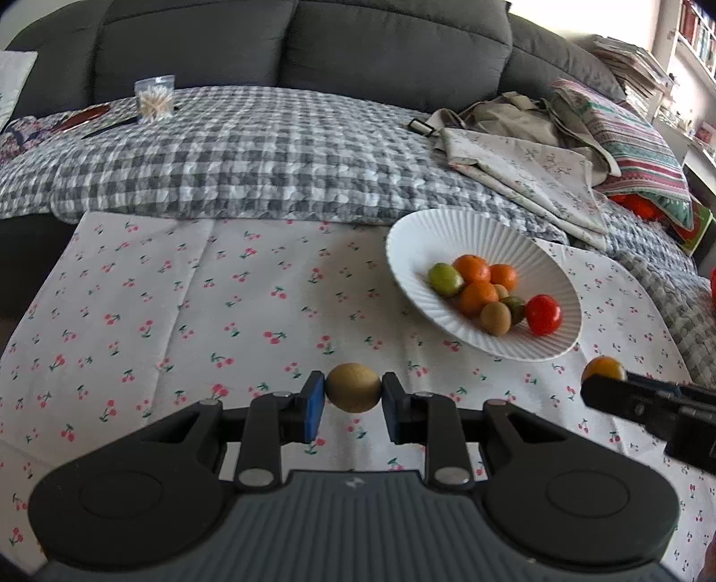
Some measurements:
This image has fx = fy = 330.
[INFO] the grey checked blanket near (268, 161) depth from viewpoint: 36 centimetres
[INFO] the point at (322, 260)-the point at (611, 207) closer to camera: the point at (322, 260)
[INFO] red tomato pixel: (543, 314)
[INFO] measured depth of the green fruit near (445, 279): 29 centimetres
[INFO] depth reading for the brown kiwi near (353, 387): 14 centimetres
[INFO] true distance the point at (284, 374) to the point at (301, 464): 7 centimetres
